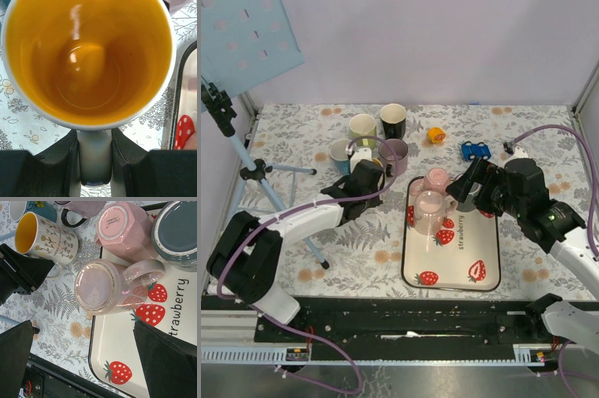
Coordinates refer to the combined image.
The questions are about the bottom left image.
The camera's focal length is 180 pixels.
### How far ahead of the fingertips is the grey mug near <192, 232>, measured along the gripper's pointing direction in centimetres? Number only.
11.4

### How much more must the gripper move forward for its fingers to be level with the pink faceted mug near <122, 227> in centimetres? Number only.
14.6

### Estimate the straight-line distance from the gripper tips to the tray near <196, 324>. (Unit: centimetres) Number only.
22.2

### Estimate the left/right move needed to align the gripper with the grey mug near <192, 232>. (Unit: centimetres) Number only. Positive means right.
12.8

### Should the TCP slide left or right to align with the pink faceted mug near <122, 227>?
right

